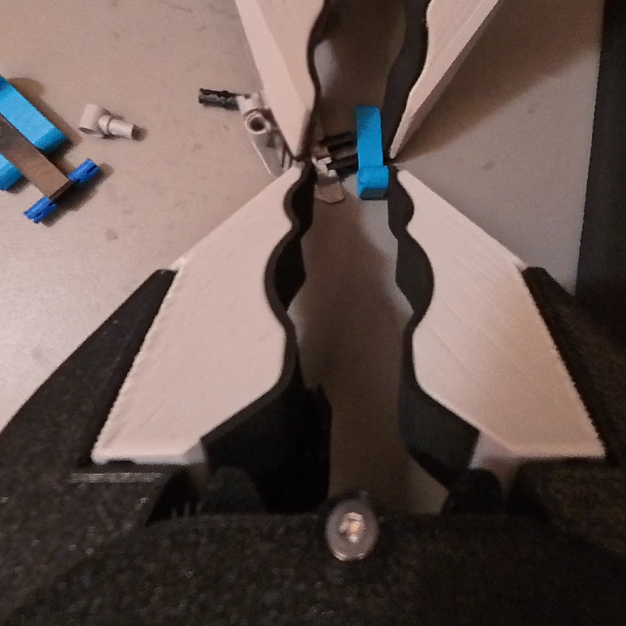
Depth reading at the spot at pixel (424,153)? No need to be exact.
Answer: 6 inches
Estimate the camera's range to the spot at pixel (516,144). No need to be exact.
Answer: 6 inches
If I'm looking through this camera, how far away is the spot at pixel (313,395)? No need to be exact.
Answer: 6 inches
